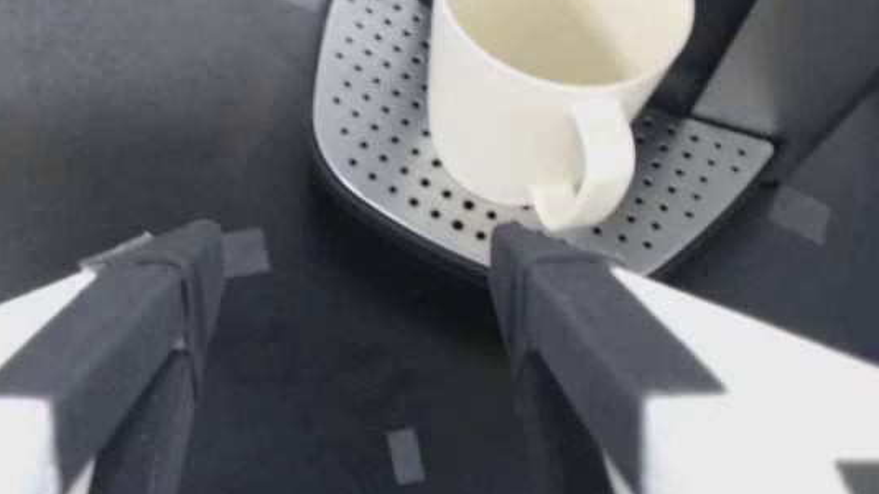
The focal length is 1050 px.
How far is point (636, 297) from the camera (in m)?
0.09
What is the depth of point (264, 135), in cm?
43.0
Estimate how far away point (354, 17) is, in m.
0.42
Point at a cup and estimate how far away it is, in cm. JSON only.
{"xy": [558, 46], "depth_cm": 39.0}
